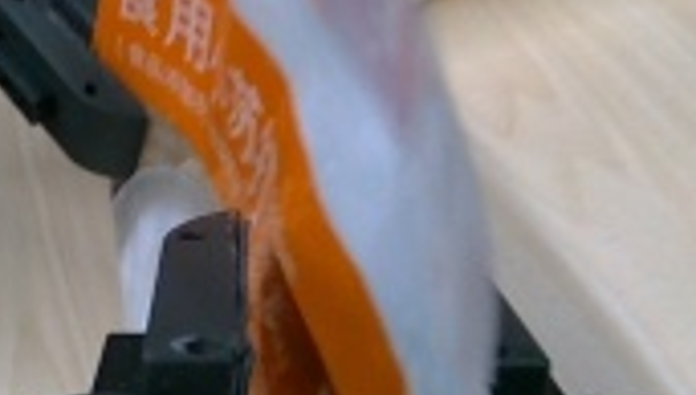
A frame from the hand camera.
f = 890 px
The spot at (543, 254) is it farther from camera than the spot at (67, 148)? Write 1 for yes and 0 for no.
1

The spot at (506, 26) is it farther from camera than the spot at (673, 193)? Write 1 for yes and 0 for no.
1

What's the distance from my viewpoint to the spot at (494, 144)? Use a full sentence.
Seen from the camera, the spot at (494, 144) lies at a depth of 30.1 centimeters.

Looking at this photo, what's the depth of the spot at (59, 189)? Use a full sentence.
From where the picture was taken, the spot at (59, 189) is about 30.2 centimeters away.

